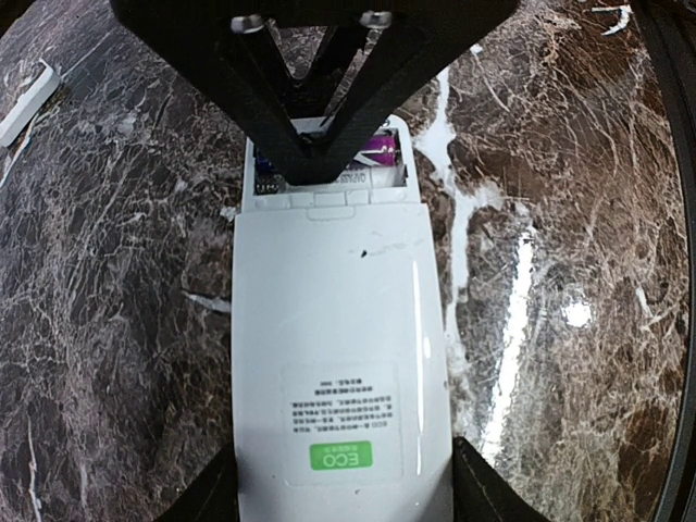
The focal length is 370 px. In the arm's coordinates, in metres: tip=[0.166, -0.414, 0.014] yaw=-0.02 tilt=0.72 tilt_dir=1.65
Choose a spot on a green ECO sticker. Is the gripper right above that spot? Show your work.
Green ECO sticker: pixel (342, 456)
Where the gripper would land: (347, 460)
Gap right in the image ≈ 0.000 m
Gap up in the image ≈ 0.005 m
Image right, in the arm's axes = (cos(yaw), sin(yaw)) = (cos(-0.02), sin(-0.02)) = (1.000, -0.020)
Image up, in the arm's axes = (-sin(yaw), cos(yaw)) = (0.020, 1.000)
Move = gap right × image right + gap up × image up = 0.000 × (1.000, -0.020) + 0.005 × (0.020, 1.000) = (0.000, 0.005) m
New position = tip + move = (0.166, -0.414) + (0.000, 0.005) = (0.166, -0.409) m
Length of the move = √(0.000² + 0.005²) = 0.005 m
Lined up (within 0.02 m)? 0.005 < 0.02, so yes
